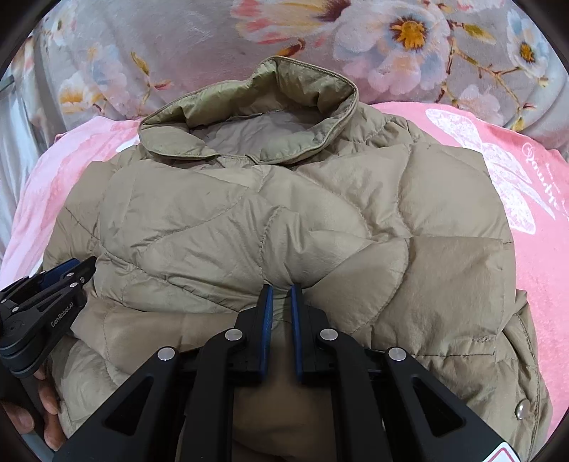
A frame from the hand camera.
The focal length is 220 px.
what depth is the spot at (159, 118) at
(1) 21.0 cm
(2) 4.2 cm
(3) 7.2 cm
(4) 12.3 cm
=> 1
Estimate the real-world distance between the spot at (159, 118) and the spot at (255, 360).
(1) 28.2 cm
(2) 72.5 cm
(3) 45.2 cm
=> 1
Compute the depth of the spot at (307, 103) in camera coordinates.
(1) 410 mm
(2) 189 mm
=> 2
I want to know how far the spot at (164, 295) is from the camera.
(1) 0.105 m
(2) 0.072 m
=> 1
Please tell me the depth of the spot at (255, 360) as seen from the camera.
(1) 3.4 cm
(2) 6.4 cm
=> 2
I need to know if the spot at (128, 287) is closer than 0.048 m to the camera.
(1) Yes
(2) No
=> 2
